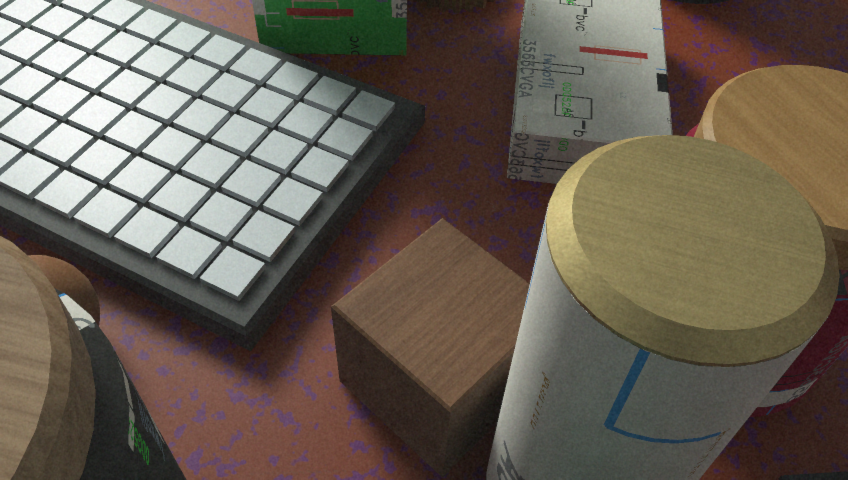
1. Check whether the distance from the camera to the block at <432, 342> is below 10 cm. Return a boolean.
False
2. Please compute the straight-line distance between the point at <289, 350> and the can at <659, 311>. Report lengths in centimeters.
17.2 cm
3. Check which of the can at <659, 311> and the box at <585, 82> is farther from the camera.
The box, it's more distant.
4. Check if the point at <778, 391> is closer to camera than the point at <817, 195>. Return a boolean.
False
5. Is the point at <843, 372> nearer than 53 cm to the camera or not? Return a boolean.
True
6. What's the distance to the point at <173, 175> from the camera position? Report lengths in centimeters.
The point at <173, 175> sits about 30.7 cm away.
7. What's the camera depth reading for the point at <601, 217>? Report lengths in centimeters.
About 14.3 cm from the camera.
